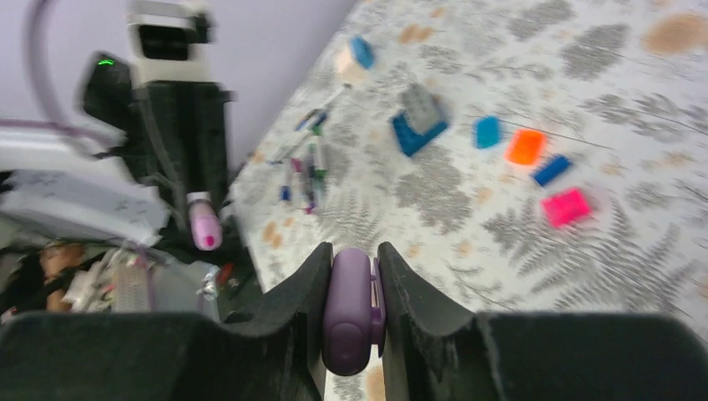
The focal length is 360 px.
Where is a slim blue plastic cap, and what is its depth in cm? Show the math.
Position in the image: (488, 137)
Edges: (487, 117), (487, 147)
Span in the image = 147 - 117 = 30 px
True span ≈ 3.4 cm
Depth = focal length * true span / span in the image = 360 * 3.4 / 30 = 40.8 cm
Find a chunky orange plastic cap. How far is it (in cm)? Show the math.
Position in the image: (527, 144)
Edges: (520, 164), (532, 129)
Span in the image = sqrt((532 - 520)^2 + (164 - 129)^2) = 37 px
True span ≈ 3.5 cm
Depth = focal length * true span / span in the image = 360 * 3.5 / 37 = 34.1 cm
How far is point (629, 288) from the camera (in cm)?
25.5
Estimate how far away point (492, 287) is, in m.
0.325
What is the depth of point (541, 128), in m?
0.351
